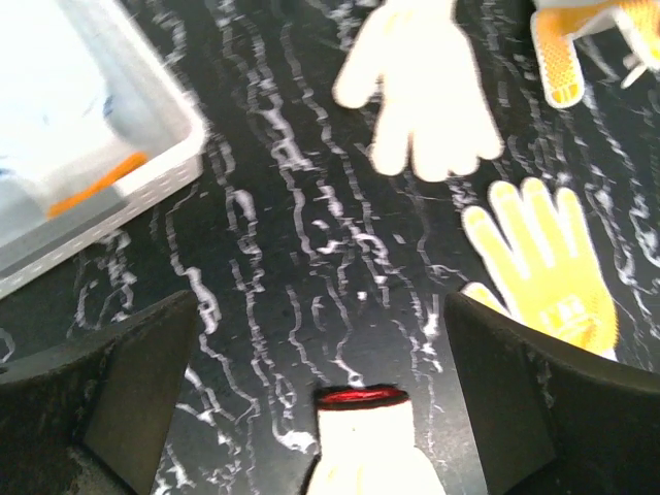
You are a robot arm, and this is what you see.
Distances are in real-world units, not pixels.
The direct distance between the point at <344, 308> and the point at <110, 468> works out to ten inches.
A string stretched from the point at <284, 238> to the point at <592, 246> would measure twelve inches.
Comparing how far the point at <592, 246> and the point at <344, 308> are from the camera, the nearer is the point at <344, 308>.
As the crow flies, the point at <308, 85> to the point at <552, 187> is ten inches.
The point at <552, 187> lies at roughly fifteen inches from the camera.
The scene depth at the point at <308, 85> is fourteen inches.
